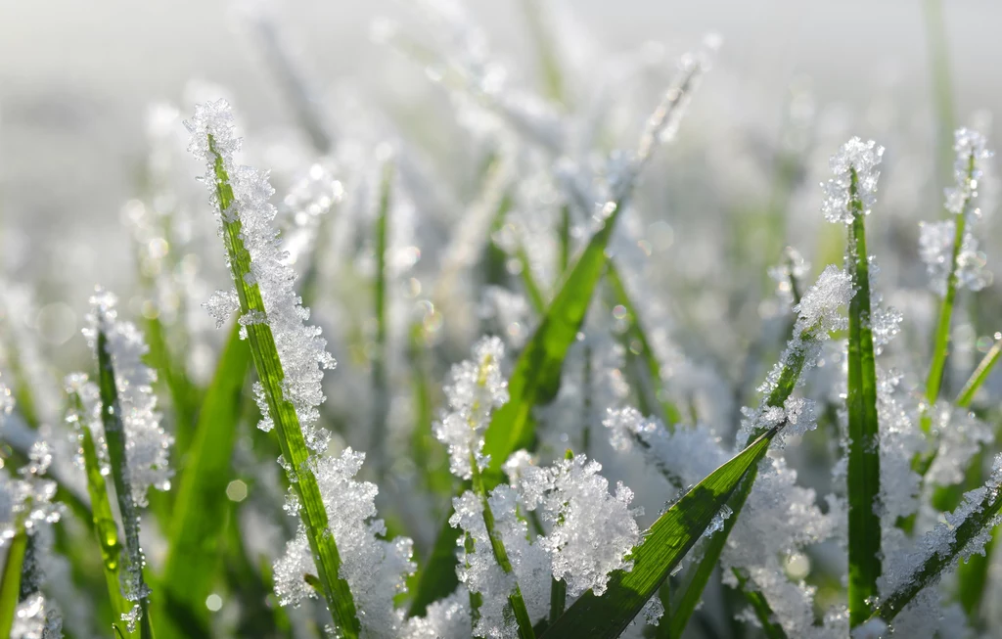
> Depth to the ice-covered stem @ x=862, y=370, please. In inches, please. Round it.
It's about 4 inches away.
